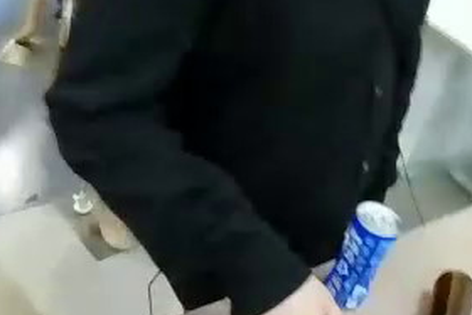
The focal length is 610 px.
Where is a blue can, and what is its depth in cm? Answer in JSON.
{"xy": [361, 255], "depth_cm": 64.7}
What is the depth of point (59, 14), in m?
2.51
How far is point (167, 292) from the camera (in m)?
1.73
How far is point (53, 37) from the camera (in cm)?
255.6
